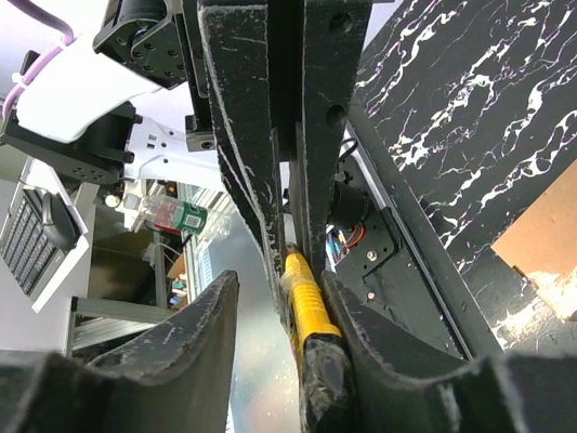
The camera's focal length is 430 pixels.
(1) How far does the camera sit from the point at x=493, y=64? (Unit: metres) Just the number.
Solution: 0.519
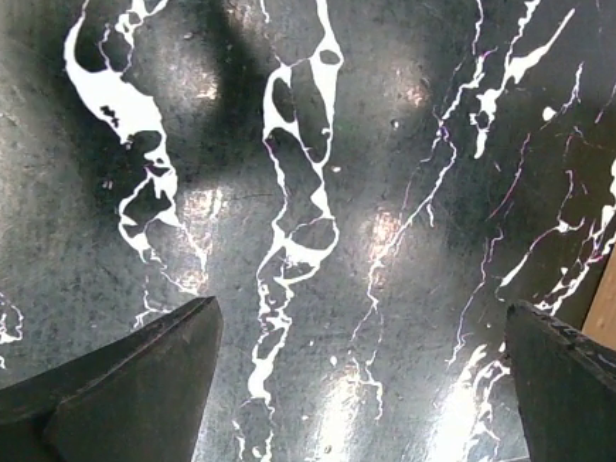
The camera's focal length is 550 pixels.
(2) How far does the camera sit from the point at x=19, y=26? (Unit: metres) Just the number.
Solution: 0.146
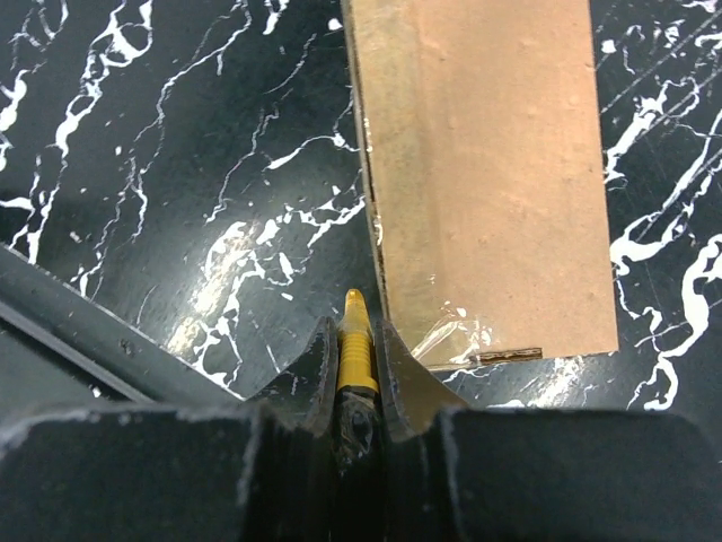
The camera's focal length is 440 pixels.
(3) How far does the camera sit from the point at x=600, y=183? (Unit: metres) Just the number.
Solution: 0.175
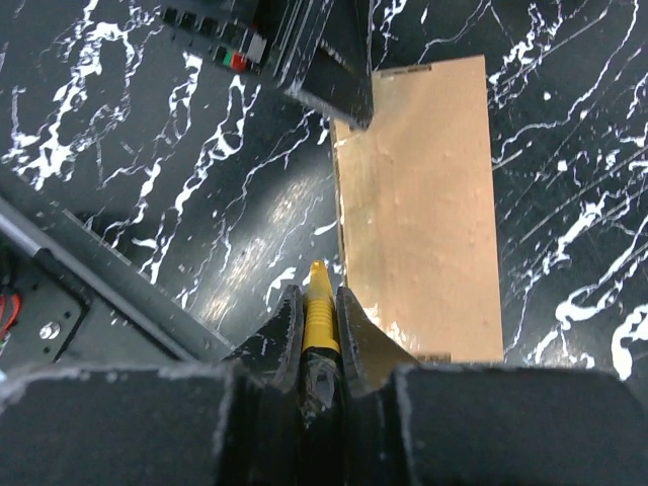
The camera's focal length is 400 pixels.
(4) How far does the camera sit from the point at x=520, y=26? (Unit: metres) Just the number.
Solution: 0.269
